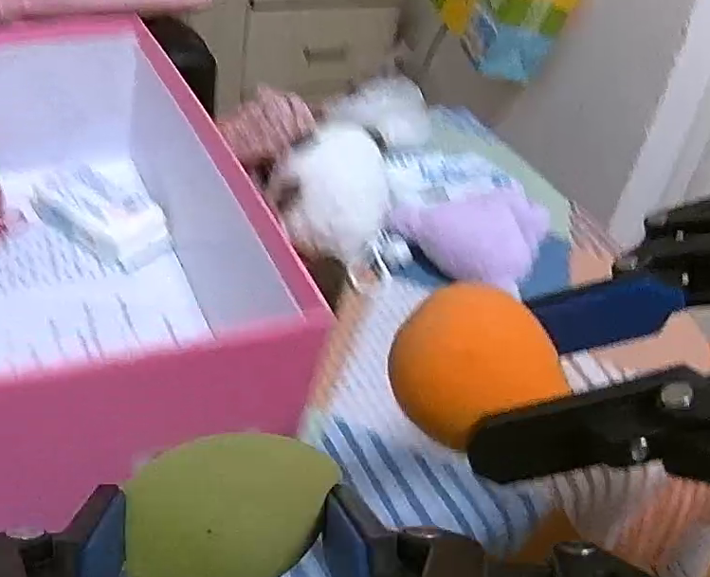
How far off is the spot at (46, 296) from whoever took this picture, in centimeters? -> 36.3cm
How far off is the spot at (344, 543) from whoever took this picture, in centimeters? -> 13.3cm
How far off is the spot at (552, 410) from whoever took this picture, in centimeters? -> 14.8cm
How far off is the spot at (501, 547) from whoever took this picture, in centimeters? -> 31.4cm
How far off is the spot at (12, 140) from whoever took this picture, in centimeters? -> 42.2cm
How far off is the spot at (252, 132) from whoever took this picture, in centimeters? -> 44.4cm
